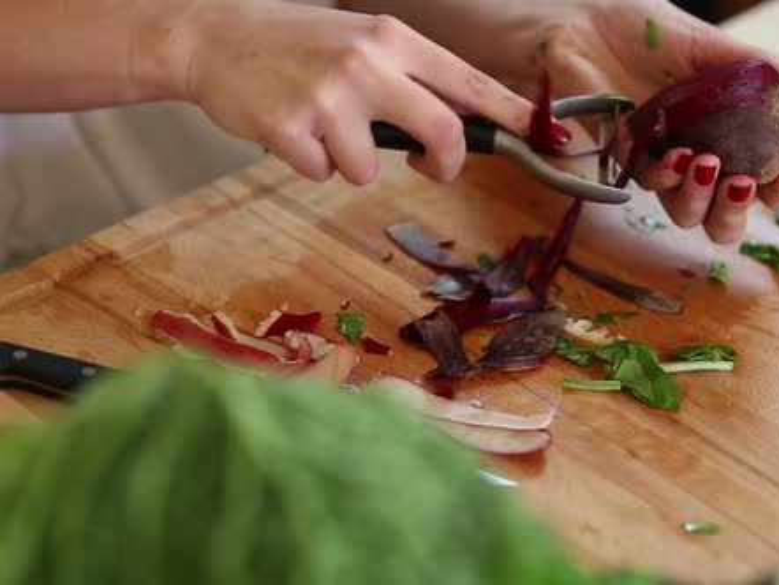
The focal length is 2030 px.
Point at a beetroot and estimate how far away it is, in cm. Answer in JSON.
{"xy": [725, 120], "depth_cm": 89.6}
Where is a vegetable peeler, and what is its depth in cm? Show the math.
Position in the image: (529, 157)
Edges: (372, 136), (607, 152)
Size in pixels = sqrt((607 - 372)^2 + (152 - 136)^2) = 236 px
Actual size ≈ 10.2 cm
Distance = focal length * actual size / size in pixels = 2030 * 10.2 / 236 = 87.7 cm
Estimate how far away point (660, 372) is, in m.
0.854
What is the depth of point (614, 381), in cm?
85.7
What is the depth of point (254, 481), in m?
0.573
